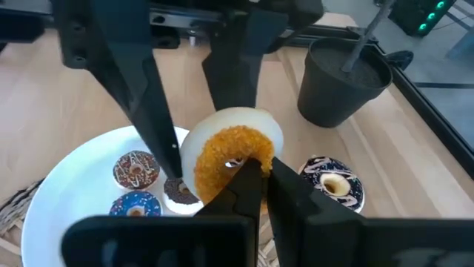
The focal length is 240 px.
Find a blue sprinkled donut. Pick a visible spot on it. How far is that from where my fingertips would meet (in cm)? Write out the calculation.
Where the fingertips would meet: pixel (260, 175), depth ≈ 10.9 cm
Blue sprinkled donut: pixel (137, 204), depth ≈ 23.3 cm
Ahead = object depth - fingertip depth = 23.3 - 10.9 = 12.4 cm
Right of the fingertips ≈ -10.7 cm
Down from the fingertips ≈ 4.9 cm
Total distance = √(ahead² + right² + down²) = √(12.4² + (-10.7)² + 4.9²) = 17.1 cm
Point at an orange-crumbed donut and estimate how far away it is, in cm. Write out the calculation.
Pixel: (239, 142)
Opposite edges: (195, 175), (270, 141)
Size in pixels = √((270 - 195)² + (175 - 141)²) = 82 px
True size ≈ 3.4 cm
Distance from the camera = focal length × true size / size in pixels = 240 × 3.4 / 82 = 10.0 cm
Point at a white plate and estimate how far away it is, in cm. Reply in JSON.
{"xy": [78, 192], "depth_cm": 24.7}
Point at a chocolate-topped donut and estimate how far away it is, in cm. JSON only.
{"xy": [135, 167], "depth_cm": 25.8}
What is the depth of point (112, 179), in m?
0.263
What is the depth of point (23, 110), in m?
0.313
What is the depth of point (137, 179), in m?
0.251
